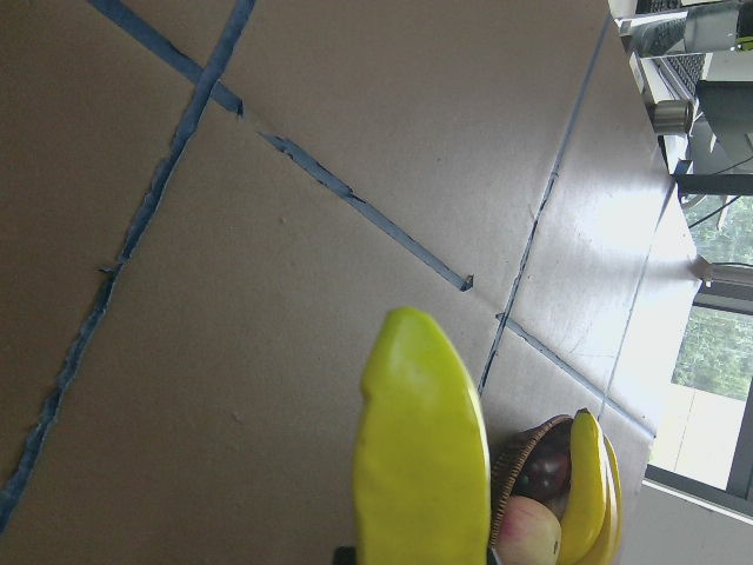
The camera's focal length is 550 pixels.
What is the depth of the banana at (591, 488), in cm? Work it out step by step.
Real size ≈ 3.7 cm
Endpoints: (571, 486), (606, 490)
Apparent size = sqrt((606 - 571)^2 + (490 - 486)^2) = 35 px
Depth = focal length * real size / apparent size = 550 * 3.7 / 35 = 58.1 cm
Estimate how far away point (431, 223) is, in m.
0.459
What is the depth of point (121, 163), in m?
0.266
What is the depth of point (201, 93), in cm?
29.1
